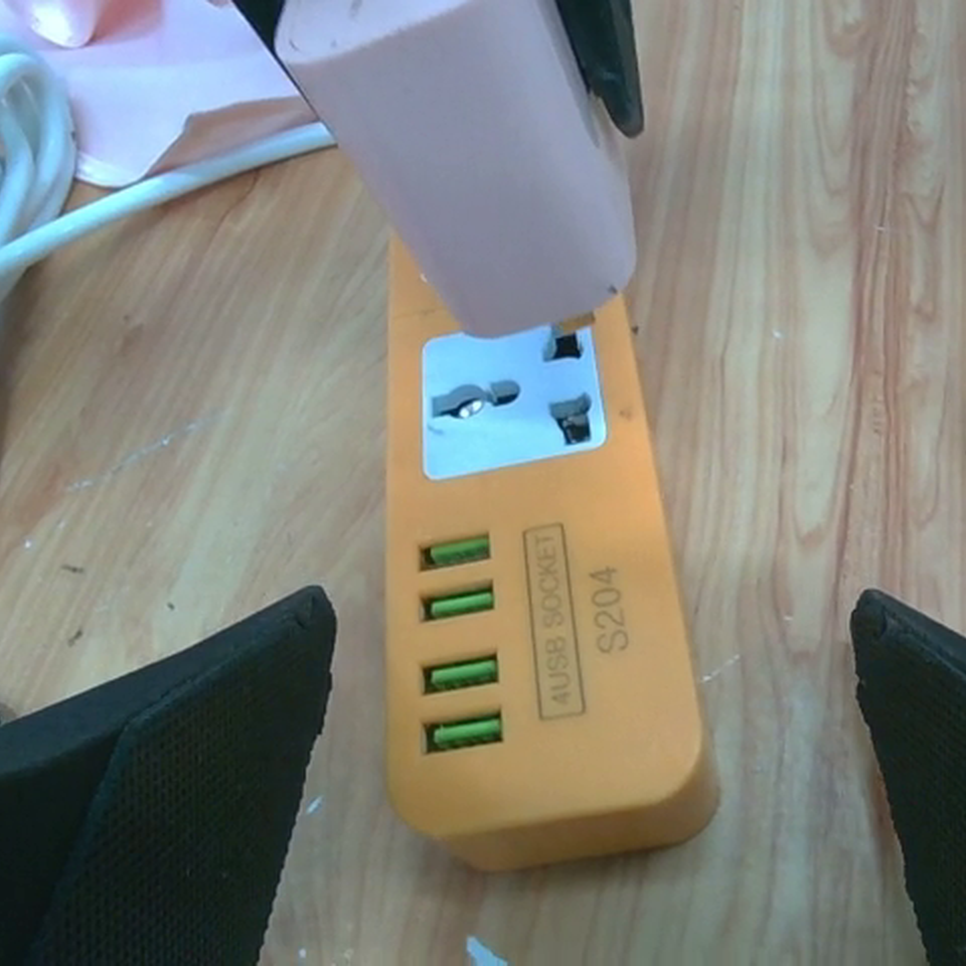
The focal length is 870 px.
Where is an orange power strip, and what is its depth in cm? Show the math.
Pixel: (542, 604)
Opposite edges: (387, 556), (673, 556)
Span in the image = 673 - 387 = 286 px
Physical span ≈ 4.9 cm
Depth = focal length × physical span / span in the image = 870 × 4.9 / 286 = 14.9 cm
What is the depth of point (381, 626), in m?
0.18
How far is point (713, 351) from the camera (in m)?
0.20
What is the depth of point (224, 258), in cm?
24.8
